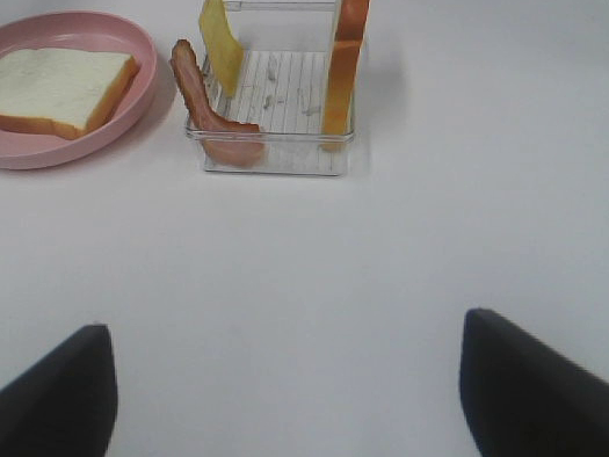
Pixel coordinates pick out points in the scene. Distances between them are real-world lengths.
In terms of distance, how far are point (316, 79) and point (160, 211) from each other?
0.681 feet

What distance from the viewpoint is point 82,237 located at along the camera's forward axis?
0.439 metres

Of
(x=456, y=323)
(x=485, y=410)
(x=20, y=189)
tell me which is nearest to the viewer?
(x=485, y=410)

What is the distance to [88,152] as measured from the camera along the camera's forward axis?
479 mm

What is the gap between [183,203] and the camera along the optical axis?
460 mm

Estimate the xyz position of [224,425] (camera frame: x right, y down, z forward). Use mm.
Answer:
(-48, 117, 351)

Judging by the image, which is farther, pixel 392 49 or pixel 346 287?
pixel 392 49

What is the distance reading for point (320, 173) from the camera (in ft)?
1.564

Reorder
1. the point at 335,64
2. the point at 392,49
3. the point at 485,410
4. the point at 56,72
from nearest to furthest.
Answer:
1. the point at 485,410
2. the point at 335,64
3. the point at 56,72
4. the point at 392,49

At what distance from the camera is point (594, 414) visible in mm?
81

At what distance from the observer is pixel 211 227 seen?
0.444 meters

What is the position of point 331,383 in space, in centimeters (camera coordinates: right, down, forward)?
(1.6, 9.6, 36.7)

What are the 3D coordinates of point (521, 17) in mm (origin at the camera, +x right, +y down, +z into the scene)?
(226, -221, 614)

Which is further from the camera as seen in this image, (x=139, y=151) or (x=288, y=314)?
(x=139, y=151)

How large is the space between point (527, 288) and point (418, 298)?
0.076 metres

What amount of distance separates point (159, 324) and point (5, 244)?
0.145m

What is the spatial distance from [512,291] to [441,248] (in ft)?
0.182

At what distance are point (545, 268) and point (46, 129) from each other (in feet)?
1.368

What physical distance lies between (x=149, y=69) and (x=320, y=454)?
375mm

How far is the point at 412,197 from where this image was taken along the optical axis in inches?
18.19

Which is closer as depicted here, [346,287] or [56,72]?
[346,287]

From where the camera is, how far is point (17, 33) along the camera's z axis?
22.47 inches

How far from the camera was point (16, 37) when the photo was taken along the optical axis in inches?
22.48
